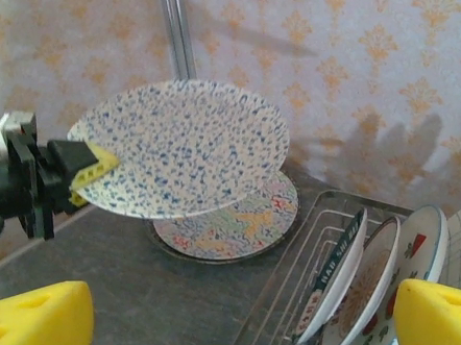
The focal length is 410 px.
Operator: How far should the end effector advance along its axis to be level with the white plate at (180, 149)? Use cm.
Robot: 33.8 centimetres
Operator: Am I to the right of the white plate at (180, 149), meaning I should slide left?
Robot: Yes
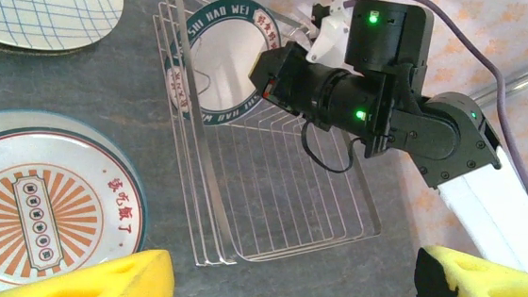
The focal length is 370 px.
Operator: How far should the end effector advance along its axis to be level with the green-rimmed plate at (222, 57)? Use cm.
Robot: 41.8 centimetres
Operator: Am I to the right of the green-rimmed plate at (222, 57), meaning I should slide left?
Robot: Yes
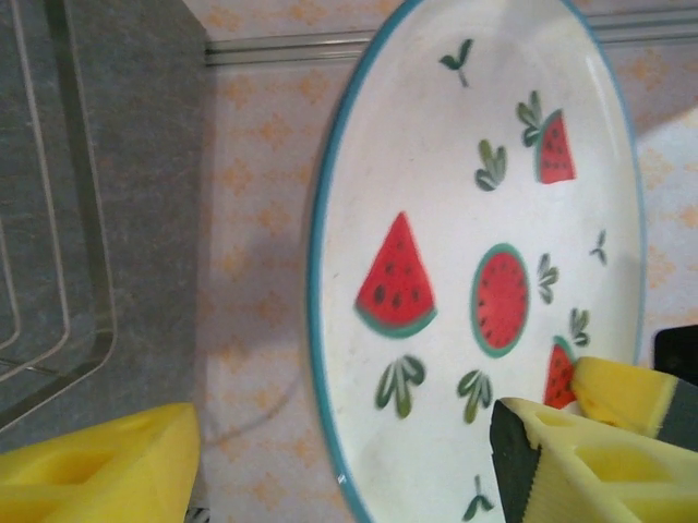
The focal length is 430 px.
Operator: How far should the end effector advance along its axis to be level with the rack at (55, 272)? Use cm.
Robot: 25.7 centimetres
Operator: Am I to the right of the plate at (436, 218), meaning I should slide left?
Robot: No
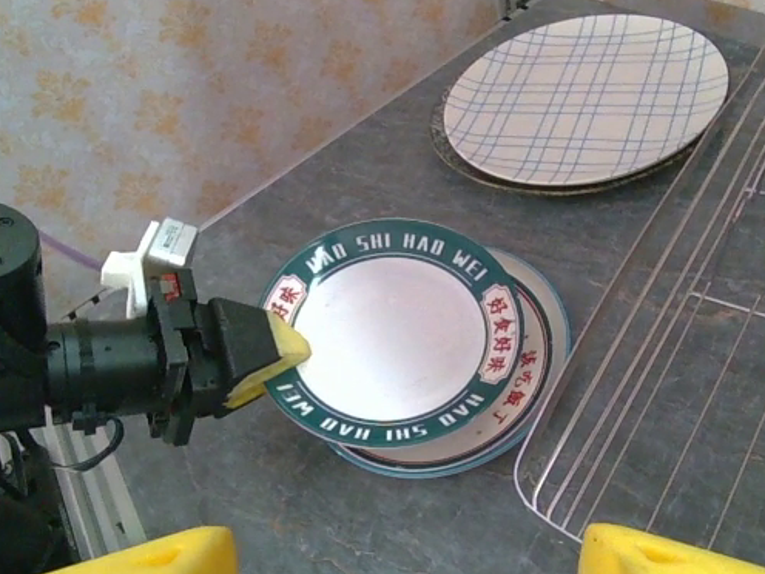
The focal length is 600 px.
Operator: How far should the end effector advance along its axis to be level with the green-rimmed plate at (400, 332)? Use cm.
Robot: 30.2 centimetres
